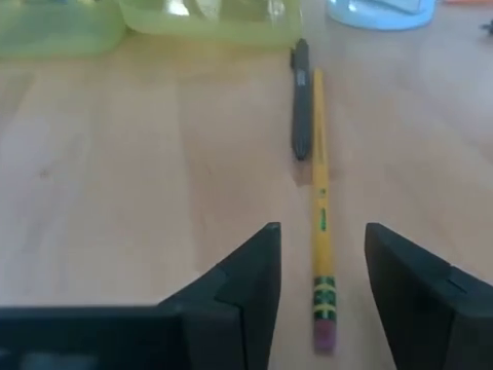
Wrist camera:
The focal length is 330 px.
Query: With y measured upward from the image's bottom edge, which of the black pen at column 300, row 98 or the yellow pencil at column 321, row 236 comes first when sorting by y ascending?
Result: The yellow pencil
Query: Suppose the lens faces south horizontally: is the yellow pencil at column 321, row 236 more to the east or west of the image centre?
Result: West
